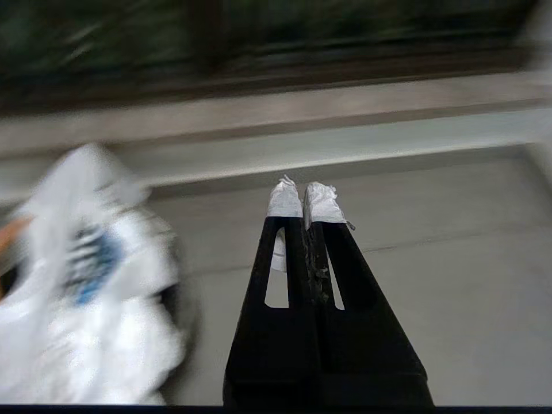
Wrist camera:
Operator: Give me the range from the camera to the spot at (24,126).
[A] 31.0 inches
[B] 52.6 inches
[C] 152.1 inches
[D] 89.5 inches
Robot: A
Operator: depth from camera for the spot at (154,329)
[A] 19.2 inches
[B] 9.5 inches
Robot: A
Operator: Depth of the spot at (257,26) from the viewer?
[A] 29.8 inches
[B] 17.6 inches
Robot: A
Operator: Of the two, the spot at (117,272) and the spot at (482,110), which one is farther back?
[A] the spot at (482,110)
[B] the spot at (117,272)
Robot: A
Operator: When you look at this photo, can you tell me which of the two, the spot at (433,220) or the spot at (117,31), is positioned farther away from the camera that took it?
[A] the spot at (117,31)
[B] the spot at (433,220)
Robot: B
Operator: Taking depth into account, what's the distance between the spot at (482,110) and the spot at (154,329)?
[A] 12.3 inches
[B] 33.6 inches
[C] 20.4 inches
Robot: B
